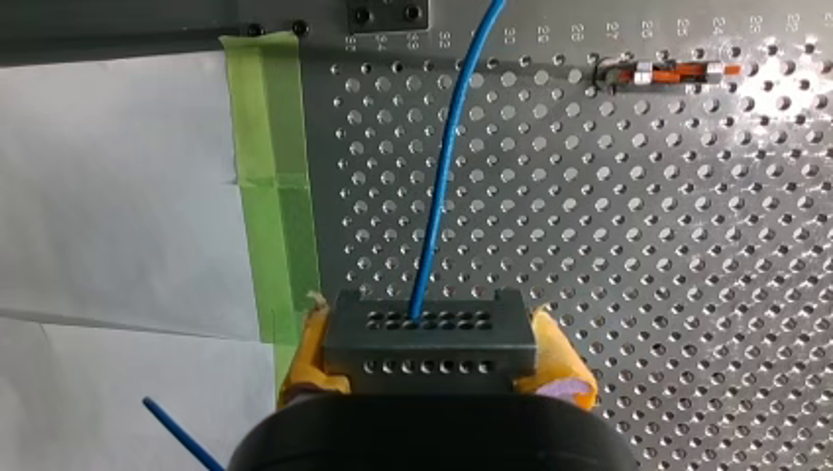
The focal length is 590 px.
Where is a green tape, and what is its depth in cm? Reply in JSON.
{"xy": [262, 57], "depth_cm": 38.6}
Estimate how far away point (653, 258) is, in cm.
38.7
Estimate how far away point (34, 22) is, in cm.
40.9
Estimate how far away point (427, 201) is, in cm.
39.7
